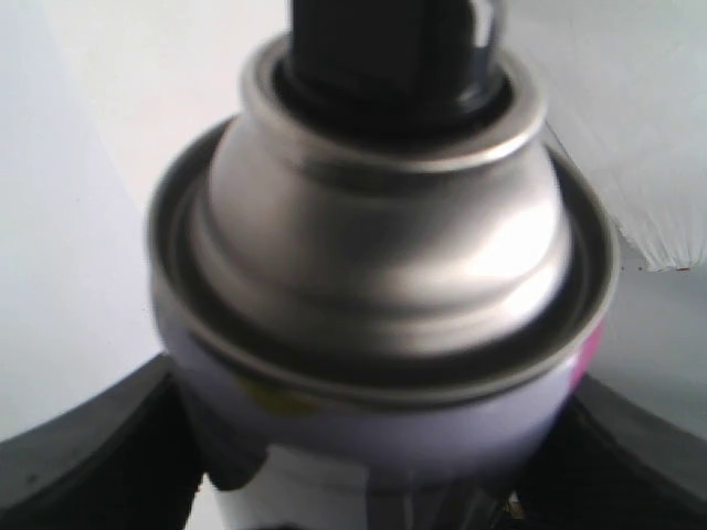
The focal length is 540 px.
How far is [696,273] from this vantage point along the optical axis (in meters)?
0.684

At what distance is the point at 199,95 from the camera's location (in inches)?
10.87

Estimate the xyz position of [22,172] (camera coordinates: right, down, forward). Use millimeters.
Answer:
(-115, -25, 192)

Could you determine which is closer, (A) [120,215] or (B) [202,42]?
(A) [120,215]

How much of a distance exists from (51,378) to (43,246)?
4.6 cm

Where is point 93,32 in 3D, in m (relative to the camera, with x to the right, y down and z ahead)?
(-0.105, -0.087, 0.224)

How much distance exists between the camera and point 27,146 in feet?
0.637

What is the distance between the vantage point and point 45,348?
192 millimetres

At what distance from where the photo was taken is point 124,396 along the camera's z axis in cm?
8.8

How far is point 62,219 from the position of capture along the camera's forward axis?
0.666 feet

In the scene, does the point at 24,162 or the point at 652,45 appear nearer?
the point at 24,162

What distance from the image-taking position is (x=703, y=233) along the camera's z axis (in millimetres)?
667

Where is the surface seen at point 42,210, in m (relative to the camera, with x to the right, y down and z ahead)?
(-0.111, -0.012, 0.197)

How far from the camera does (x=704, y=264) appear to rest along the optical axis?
681 millimetres

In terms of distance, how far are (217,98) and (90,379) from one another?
6.06 inches

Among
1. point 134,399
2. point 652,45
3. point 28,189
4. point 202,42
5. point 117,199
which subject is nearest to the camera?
point 134,399

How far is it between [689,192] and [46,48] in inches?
26.90

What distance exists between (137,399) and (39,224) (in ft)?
0.447

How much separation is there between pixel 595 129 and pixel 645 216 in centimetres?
12.9

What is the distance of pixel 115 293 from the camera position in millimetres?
220

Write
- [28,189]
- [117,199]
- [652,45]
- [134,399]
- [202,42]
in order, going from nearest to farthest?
[134,399]
[28,189]
[117,199]
[202,42]
[652,45]

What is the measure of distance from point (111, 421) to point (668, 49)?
683mm
